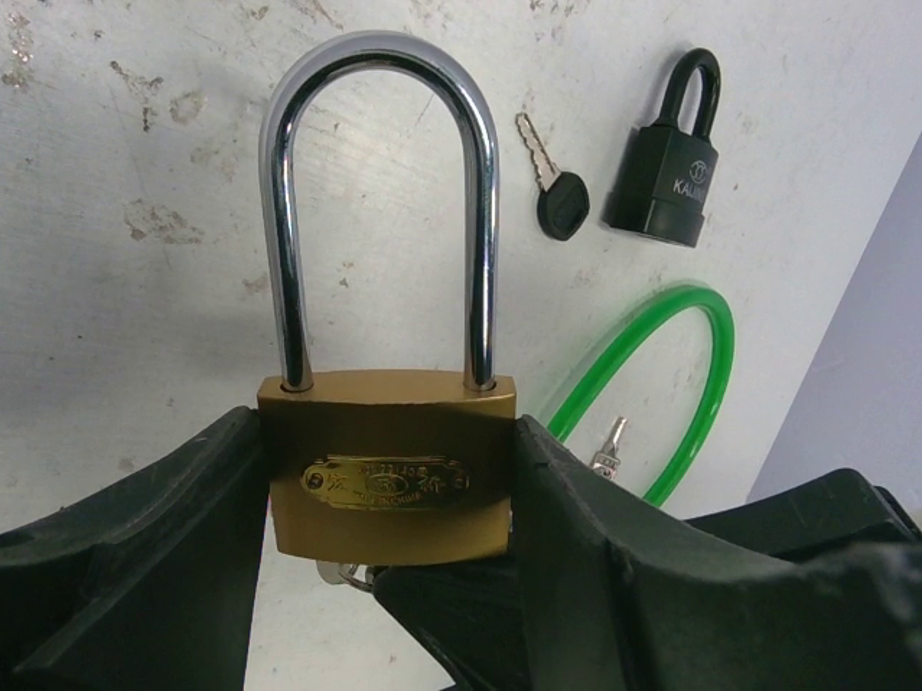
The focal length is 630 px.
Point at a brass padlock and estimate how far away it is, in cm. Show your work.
Pixel: (384, 439)
Opposite edges: (274, 298), (492, 298)
Span in the image = 492 - 274 = 218 px
True span: about 4.5 cm
Distance = focal length * true span / span in the image = 630 * 4.5 / 218 = 13.0 cm
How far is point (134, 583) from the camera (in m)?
0.073
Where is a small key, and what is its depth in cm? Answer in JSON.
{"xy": [563, 207], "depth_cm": 26.9}
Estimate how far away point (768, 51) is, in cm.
34.1
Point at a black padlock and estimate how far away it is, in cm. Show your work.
Pixel: (661, 189)
Opposite edges: (647, 236), (705, 49)
Span in the image = sqrt((705 - 647)^2 + (236 - 49)^2) = 196 px
True span: about 9.0 cm
Distance = focal length * true span / span in the image = 630 * 9.0 / 196 = 28.9 cm
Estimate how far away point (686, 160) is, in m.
0.282
